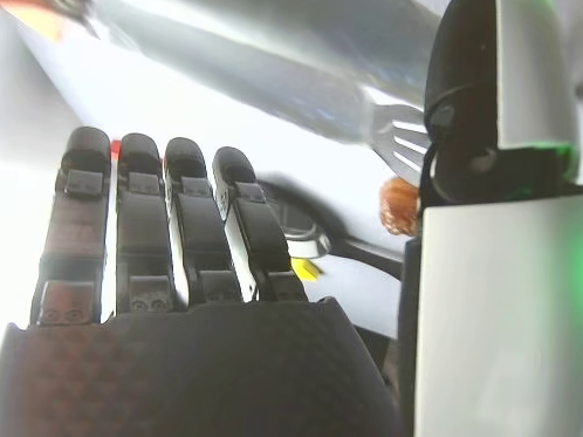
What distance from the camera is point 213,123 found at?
0.330m

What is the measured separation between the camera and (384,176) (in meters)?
0.295

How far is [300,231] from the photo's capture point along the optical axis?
38.6 cm

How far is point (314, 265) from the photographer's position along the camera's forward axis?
48.9 cm

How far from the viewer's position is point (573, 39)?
15.8 centimetres

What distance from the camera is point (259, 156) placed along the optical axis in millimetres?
341

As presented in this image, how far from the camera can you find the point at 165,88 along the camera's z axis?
1.044ft

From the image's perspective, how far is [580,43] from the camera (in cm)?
15.9

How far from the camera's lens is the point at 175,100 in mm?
326
